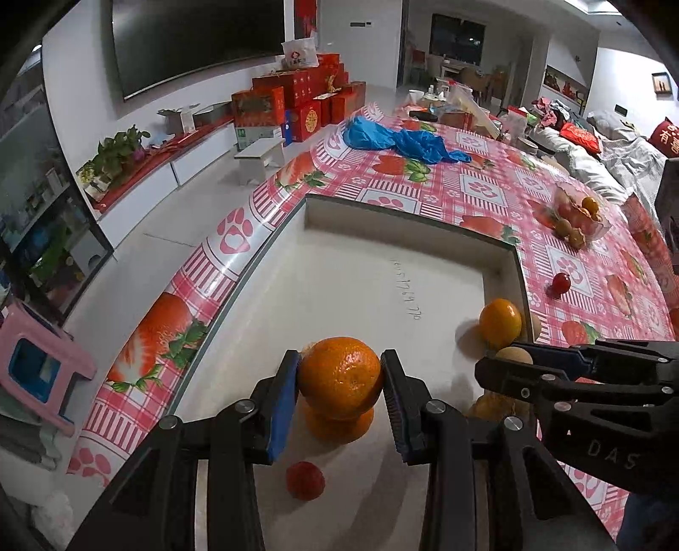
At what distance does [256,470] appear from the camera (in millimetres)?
126

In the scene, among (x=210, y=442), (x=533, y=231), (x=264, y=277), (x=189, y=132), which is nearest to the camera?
(x=210, y=442)

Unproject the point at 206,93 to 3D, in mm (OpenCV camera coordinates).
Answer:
(-1015, -1473, 1340)

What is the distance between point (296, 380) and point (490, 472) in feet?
0.274

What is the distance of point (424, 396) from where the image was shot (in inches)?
3.39

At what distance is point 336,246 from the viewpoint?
0.242 m

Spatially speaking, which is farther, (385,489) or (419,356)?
(419,356)

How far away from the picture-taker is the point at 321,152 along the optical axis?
0.336 m

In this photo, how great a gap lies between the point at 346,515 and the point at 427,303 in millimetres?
166

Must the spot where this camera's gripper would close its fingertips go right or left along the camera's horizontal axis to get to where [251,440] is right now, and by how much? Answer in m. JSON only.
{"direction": "left", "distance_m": 0.027}

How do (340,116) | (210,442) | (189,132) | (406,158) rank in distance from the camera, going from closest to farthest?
1. (210,442)
2. (406,158)
3. (189,132)
4. (340,116)

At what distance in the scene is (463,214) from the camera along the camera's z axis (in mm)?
290

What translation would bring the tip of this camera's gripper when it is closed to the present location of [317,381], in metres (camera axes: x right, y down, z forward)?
(-0.009, 0.001, -0.031)

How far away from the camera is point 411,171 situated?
351 millimetres

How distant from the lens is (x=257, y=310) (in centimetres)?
19.7

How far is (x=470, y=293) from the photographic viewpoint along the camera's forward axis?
0.692 feet

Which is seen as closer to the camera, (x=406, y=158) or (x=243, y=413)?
(x=243, y=413)

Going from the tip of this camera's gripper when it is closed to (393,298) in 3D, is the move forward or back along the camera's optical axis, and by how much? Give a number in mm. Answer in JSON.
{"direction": "forward", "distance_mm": 76}

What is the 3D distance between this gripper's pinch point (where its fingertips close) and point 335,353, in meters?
0.026

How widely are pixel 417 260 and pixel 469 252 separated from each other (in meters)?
0.053

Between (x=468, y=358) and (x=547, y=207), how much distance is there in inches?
14.10

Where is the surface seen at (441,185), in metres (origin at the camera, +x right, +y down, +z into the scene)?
(0.140, -0.149, 0.330)

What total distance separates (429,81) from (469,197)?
5.285 metres

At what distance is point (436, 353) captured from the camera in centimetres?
17.8

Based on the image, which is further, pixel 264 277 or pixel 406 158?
pixel 406 158

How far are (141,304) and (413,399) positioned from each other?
3.758ft

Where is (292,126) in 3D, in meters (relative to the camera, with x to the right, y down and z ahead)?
(-0.371, -1.215, 1.650)
